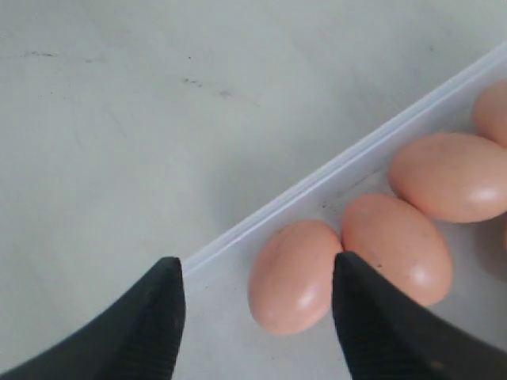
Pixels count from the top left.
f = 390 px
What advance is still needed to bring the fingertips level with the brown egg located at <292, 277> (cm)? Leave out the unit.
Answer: 5.0
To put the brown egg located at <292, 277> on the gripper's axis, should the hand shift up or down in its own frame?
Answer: down
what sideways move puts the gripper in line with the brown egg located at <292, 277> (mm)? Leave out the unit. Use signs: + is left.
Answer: -18
